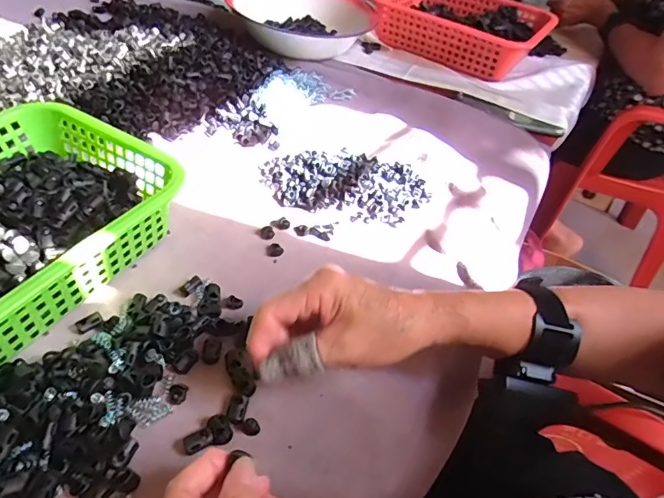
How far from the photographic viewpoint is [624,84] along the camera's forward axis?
990 millimetres

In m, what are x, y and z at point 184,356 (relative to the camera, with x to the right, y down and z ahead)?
(-0.117, 0.085, 0.363)

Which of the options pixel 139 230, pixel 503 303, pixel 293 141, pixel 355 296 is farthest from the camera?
pixel 293 141

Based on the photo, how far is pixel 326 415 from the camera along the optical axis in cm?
34.5

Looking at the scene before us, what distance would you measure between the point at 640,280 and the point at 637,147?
0.401 m

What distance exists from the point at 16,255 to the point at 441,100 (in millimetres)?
582

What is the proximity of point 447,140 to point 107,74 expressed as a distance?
478 mm

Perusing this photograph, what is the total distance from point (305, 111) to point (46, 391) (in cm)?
47.8

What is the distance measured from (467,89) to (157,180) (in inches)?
21.30

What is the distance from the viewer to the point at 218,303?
15.96 inches

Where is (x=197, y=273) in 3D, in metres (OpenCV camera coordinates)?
(-0.128, 0.023, 0.433)

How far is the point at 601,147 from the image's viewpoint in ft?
3.271

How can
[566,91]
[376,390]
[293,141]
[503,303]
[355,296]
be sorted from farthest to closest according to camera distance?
[566,91] > [293,141] > [376,390] > [503,303] > [355,296]

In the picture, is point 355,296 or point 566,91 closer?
point 355,296

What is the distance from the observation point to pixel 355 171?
54.3cm

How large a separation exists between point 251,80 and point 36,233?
1.288 feet

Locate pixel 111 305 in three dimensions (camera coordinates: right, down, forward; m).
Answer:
(-0.194, 0.049, 0.400)

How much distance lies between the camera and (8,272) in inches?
14.70

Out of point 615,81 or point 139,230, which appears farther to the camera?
point 615,81

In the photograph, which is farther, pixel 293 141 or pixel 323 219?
pixel 293 141

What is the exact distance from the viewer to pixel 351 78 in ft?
2.440

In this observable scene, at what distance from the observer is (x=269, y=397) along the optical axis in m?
0.347

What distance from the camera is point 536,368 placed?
34.2cm
